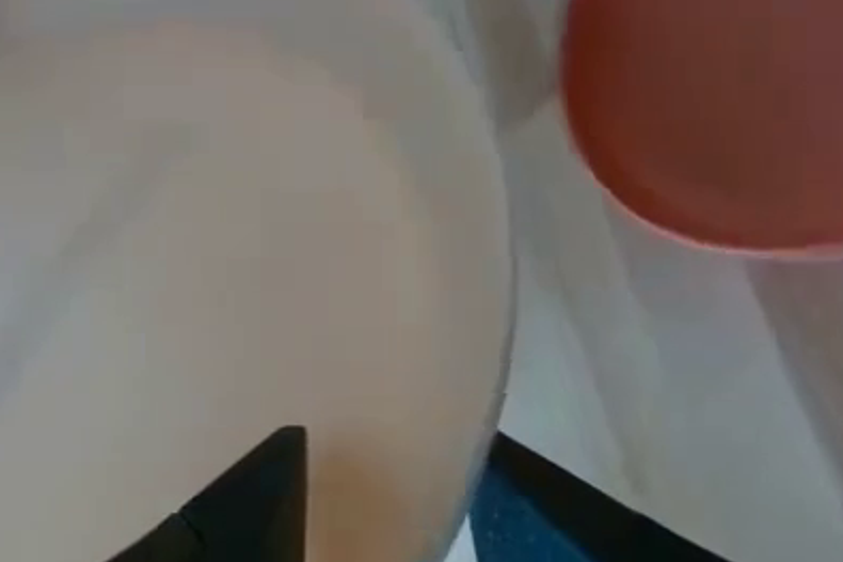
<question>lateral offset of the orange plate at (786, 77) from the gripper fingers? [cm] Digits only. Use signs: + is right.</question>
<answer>15.3</answer>
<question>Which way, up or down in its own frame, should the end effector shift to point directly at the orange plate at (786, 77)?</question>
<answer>up</answer>
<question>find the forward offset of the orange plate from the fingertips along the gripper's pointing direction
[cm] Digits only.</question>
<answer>16.8</answer>
